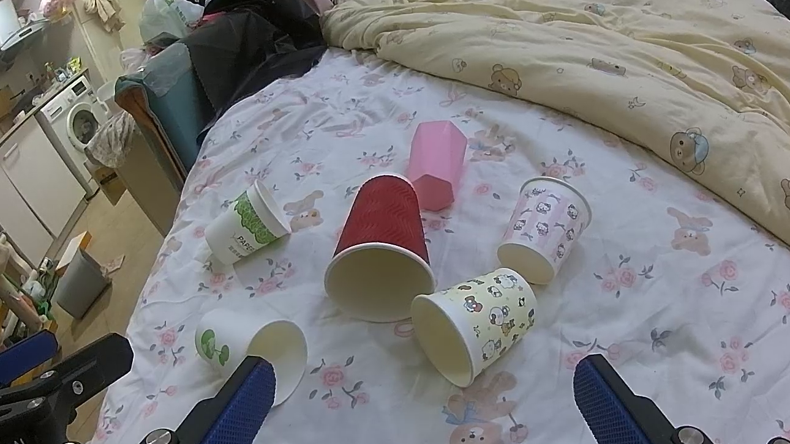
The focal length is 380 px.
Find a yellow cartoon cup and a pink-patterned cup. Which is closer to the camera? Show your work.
Yellow cartoon cup: pixel (476, 324), depth ≈ 23.3 cm
Pink-patterned cup: pixel (547, 226), depth ≈ 29.0 cm
Compare the depths: 23.3 < 29.0
Closer to the camera: yellow cartoon cup
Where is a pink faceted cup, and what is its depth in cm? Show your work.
Pixel: (436, 165)
Opposite edges: (408, 160), (462, 170)
Size in pixels = √((462 − 408)² + (170 − 160)²) = 55 px
Physical size ≈ 5.9 cm
Depth = focal length × physical size / size in pixels = 380 × 5.9 / 55 = 40.8 cm
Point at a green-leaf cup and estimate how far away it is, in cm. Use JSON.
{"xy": [247, 229], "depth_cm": 36.5}
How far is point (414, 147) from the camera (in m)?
0.42
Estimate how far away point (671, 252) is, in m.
0.29
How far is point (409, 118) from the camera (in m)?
0.55
